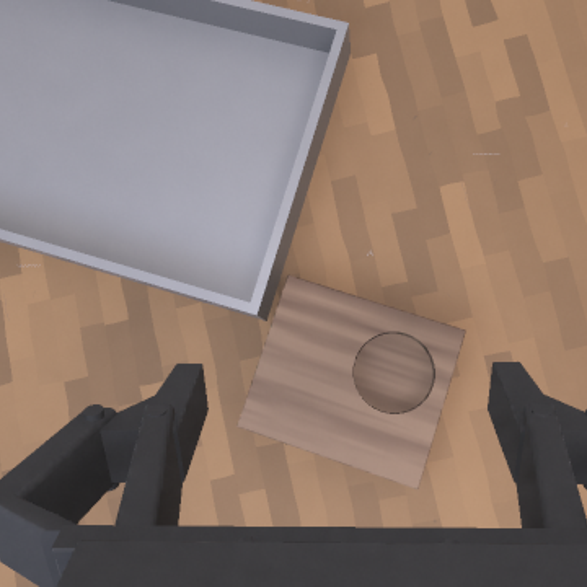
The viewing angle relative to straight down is 11 deg.
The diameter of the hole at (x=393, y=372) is 3.2 centimeters.
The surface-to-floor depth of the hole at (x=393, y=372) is 1.0 centimeters.
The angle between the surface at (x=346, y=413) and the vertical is 90 deg.
